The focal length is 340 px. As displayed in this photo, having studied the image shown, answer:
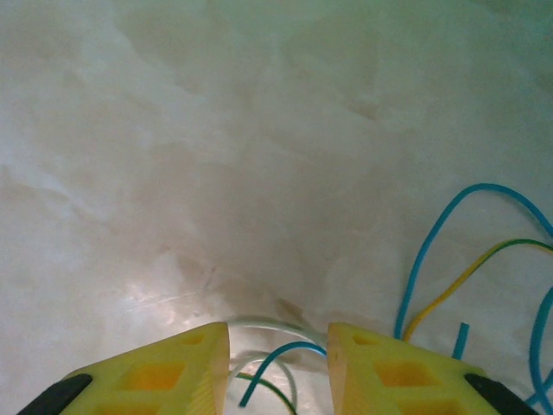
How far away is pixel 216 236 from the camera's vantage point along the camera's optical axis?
0.370 feet

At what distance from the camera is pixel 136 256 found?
116 mm

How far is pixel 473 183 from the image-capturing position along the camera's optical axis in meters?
0.104

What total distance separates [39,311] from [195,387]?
9.5 centimetres

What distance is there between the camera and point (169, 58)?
0.355 ft

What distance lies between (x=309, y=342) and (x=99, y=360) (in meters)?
0.076

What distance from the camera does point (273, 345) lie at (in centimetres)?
11.5

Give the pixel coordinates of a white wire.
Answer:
(268, 324)

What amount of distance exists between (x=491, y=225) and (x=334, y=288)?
0.172ft

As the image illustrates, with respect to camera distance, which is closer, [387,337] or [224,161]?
[387,337]

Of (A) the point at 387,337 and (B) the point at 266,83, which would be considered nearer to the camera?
(A) the point at 387,337

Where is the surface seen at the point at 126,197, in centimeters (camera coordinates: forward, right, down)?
(11.4, -5.1, -0.5)

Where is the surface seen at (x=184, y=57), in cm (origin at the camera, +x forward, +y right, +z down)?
(10.8, -2.9, -4.9)

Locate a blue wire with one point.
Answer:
(282, 347)

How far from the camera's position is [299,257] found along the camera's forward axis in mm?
111

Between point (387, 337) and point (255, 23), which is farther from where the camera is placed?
point (255, 23)

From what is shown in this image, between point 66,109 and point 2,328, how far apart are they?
84mm

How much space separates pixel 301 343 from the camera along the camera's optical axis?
114mm

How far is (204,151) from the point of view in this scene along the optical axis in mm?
110
